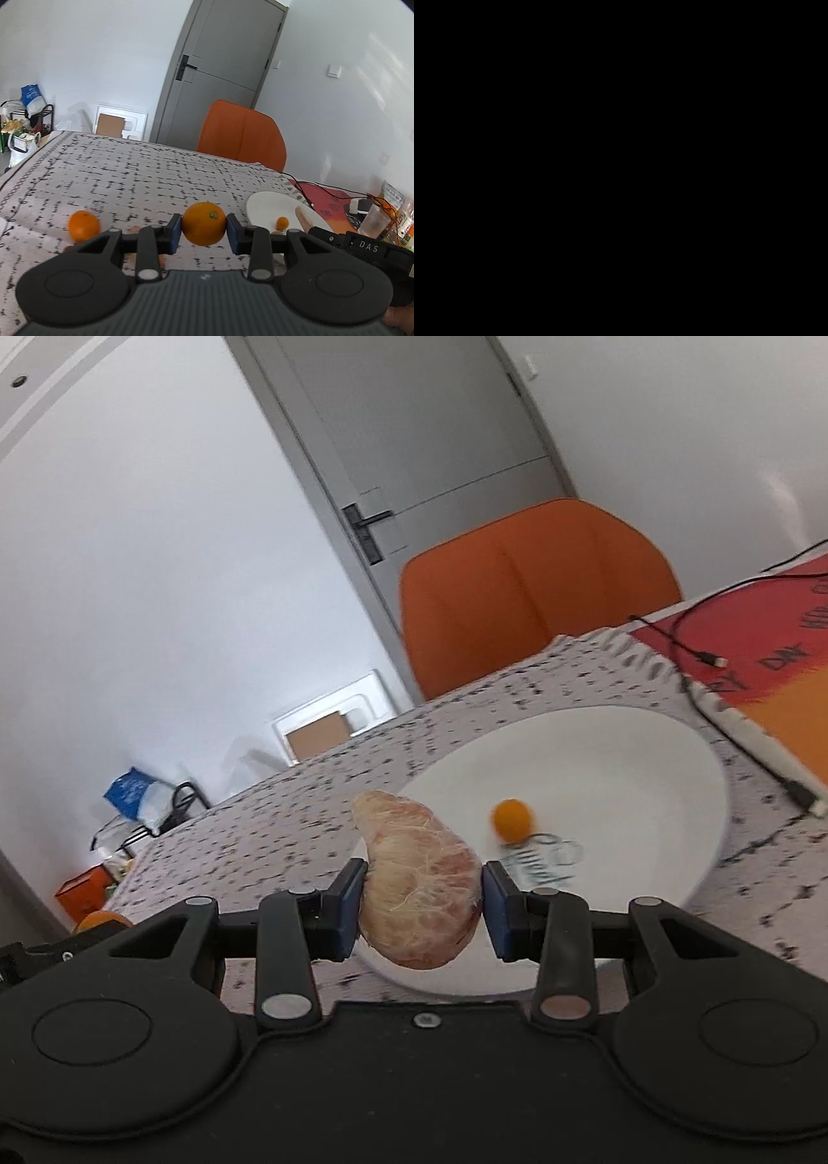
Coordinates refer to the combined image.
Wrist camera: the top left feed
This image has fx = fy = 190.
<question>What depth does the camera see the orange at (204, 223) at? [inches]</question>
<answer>4.9 in</answer>
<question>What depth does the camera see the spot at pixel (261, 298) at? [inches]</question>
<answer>1.9 in</answer>
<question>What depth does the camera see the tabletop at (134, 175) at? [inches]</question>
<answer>13.8 in</answer>
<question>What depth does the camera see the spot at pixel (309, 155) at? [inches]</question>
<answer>42.8 in</answer>
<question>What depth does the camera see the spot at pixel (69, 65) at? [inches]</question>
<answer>46.5 in</answer>
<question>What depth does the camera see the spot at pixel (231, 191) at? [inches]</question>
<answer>16.3 in</answer>
